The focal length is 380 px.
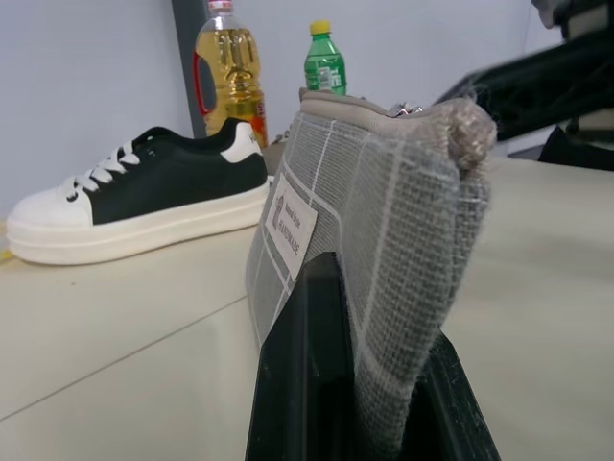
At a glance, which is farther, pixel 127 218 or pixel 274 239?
pixel 127 218

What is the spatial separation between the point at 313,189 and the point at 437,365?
0.081m

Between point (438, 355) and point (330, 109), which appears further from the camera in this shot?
point (330, 109)

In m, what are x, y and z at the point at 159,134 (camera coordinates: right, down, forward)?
(-0.146, -0.097, 0.375)

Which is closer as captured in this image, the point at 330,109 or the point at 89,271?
the point at 330,109

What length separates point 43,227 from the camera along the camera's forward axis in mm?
354

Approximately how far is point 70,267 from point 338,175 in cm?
34.4

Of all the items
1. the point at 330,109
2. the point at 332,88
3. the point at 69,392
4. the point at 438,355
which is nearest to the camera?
the point at 438,355

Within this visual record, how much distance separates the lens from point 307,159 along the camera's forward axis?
141mm

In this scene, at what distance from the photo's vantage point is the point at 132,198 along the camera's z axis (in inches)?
14.16

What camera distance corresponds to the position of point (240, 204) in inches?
15.94

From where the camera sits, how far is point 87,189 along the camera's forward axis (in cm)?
35.6

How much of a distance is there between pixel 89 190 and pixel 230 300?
0.186 m

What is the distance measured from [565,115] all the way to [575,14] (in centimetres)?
4.9

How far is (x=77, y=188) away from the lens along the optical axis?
1.178 ft

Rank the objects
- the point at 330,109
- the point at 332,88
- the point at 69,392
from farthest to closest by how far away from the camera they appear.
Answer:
1. the point at 332,88
2. the point at 69,392
3. the point at 330,109

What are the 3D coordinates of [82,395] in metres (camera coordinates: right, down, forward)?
(-0.124, 0.090, 0.209)

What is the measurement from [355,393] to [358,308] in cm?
1.3

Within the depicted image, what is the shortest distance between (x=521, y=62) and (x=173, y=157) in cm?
31.9

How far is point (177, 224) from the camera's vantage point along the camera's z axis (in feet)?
1.235

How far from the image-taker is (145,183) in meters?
0.362

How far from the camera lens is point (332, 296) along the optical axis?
7.1 centimetres

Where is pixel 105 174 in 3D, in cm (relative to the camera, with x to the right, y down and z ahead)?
(-19.1, -5.6, 35.8)
